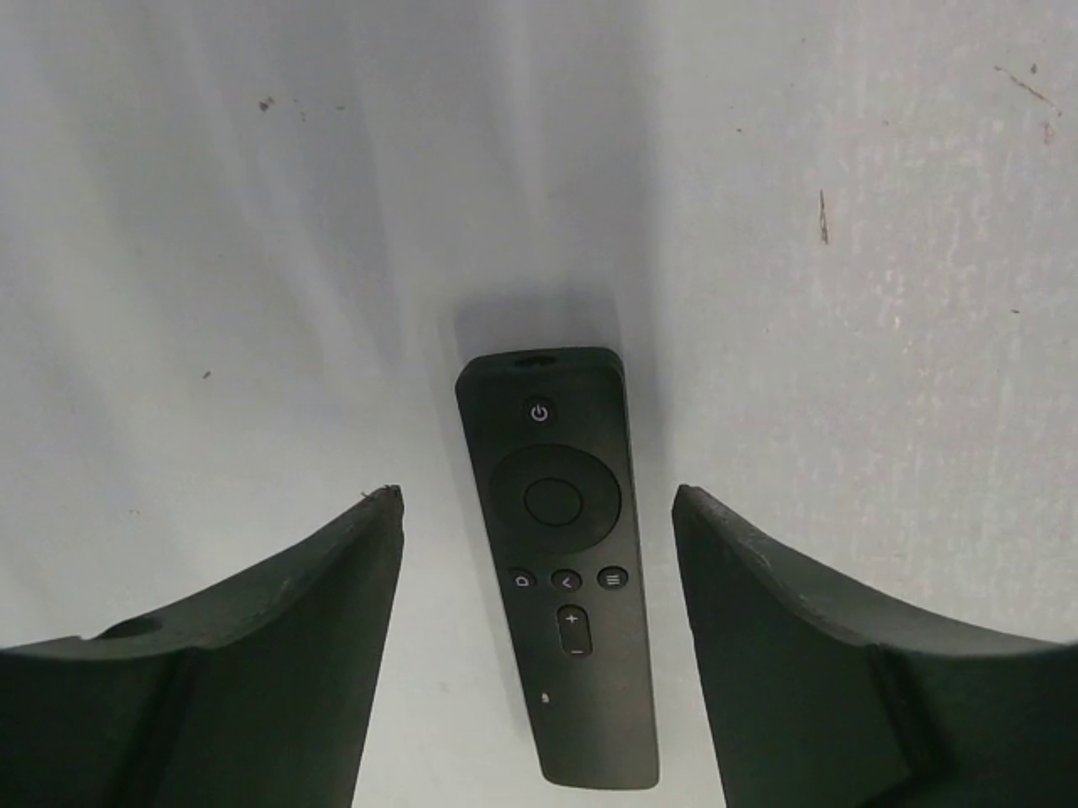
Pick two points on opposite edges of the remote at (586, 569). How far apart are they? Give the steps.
Physical size ≈ 3.7 cm
Edges: (500, 578), (639, 564)
Apparent size = √((639 - 500)² + (578 - 564)²) = 140 px
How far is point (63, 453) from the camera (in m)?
0.190
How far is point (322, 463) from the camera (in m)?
0.180
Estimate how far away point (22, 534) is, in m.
0.208
